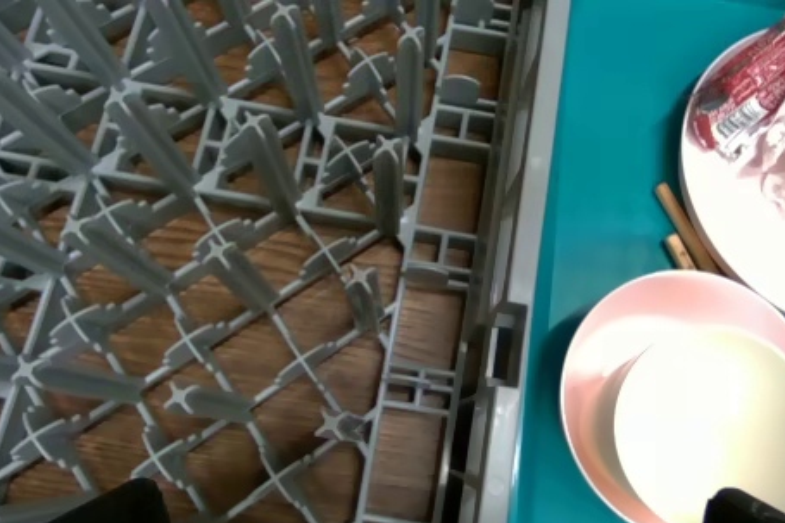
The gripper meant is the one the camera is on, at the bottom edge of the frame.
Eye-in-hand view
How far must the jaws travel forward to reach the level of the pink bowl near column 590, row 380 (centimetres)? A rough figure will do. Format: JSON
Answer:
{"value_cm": 14}
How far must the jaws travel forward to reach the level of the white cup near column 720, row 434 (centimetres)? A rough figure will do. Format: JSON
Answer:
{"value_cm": 9}
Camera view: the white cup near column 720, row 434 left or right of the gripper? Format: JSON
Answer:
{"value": "right"}
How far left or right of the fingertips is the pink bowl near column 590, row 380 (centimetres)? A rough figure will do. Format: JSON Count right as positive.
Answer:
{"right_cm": 7}
